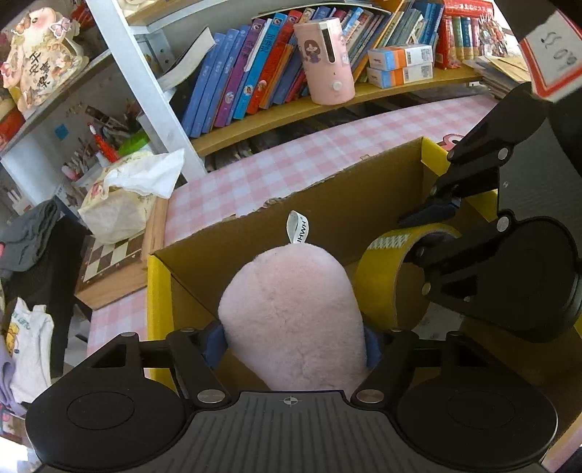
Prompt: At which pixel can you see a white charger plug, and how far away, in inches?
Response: White charger plug not found

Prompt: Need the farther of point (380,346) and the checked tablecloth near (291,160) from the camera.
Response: checked tablecloth near (291,160)

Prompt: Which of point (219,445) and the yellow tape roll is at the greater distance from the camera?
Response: yellow tape roll

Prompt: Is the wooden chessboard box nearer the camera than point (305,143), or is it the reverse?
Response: wooden chessboard box

